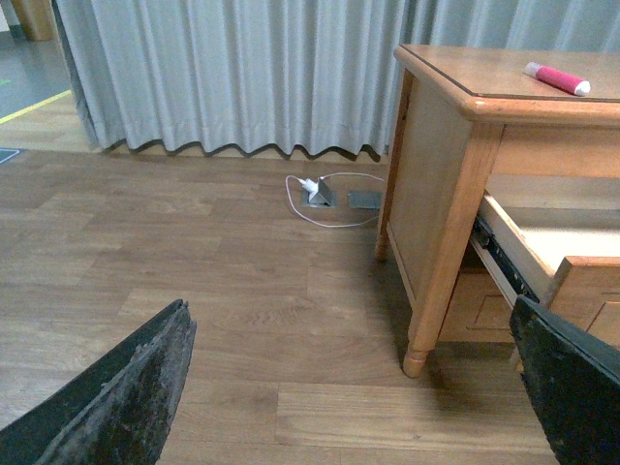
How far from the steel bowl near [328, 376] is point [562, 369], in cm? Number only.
Steel bowl not visible.

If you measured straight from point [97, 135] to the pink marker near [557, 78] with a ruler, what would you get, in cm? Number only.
157.7

